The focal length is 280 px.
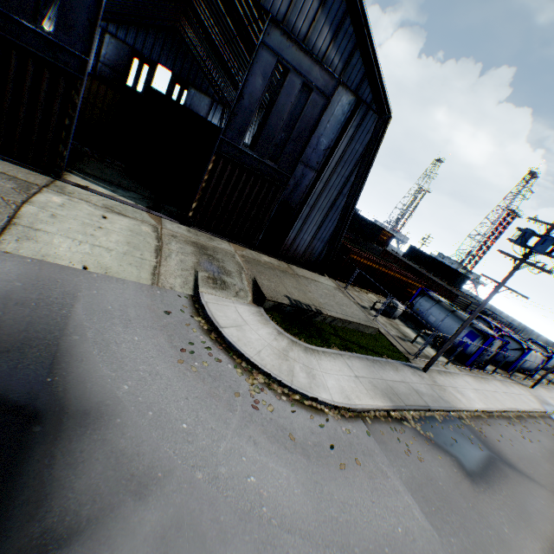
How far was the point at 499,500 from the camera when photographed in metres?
9.35

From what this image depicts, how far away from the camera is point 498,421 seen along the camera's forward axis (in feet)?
50.2

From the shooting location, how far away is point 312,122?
15297 millimetres

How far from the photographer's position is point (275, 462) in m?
6.48

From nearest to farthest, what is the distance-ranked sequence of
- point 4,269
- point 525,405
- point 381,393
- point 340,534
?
point 340,534 → point 4,269 → point 381,393 → point 525,405

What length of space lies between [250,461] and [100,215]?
425 inches

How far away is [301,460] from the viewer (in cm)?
689

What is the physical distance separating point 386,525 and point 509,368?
27333mm

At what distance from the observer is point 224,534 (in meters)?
4.81

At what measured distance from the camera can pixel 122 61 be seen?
45.6 m

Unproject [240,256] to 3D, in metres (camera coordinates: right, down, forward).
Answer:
(-2.08, -1.15, 15.62)

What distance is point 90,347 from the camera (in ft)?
22.0

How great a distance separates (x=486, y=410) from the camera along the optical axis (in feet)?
50.6

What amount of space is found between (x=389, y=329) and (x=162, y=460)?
17320 mm

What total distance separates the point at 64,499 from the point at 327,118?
1786 centimetres

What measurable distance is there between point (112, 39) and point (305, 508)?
62993 millimetres

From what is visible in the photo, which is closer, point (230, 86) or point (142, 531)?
point (142, 531)

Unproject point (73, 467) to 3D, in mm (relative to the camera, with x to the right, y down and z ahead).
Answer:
(-3372, 3157, 4582)

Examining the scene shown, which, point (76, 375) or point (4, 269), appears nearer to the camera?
point (76, 375)

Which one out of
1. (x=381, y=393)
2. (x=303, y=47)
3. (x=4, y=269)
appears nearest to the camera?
(x=4, y=269)

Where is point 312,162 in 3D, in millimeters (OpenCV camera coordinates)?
(2154, -6877, 16609)

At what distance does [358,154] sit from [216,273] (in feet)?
39.3

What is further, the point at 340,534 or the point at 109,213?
the point at 109,213
